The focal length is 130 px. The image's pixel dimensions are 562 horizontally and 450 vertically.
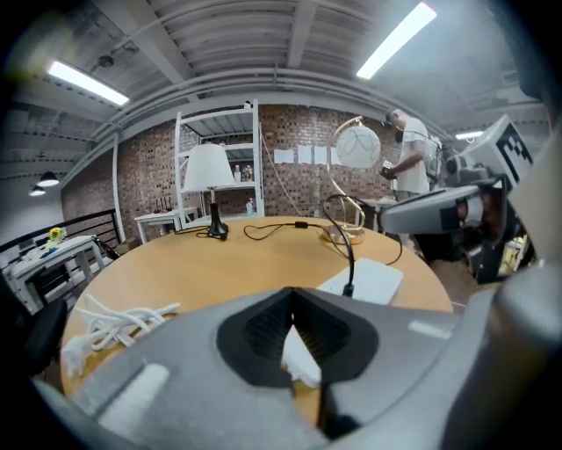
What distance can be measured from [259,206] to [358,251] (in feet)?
3.773

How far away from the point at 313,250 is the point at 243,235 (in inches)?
10.96

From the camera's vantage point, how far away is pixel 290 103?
1.566 meters

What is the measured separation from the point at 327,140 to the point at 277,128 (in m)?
0.782

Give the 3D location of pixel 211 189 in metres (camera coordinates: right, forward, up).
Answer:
(-0.297, 0.481, 0.138)

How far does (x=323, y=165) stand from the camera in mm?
1884

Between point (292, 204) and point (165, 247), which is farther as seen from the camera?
point (292, 204)

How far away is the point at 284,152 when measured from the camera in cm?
177.1

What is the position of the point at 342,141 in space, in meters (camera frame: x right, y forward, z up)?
(0.159, 0.315, 0.230)

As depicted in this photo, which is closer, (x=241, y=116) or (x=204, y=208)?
(x=241, y=116)

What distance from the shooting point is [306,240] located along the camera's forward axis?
42.3cm

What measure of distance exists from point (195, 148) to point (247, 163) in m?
1.469

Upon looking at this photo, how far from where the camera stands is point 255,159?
4.047 feet

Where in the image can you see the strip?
(368, 280)

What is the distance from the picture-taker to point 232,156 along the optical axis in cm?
157.4

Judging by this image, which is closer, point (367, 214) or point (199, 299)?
point (199, 299)

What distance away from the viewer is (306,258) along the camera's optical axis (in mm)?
307

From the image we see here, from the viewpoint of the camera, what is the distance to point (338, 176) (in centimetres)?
195.6
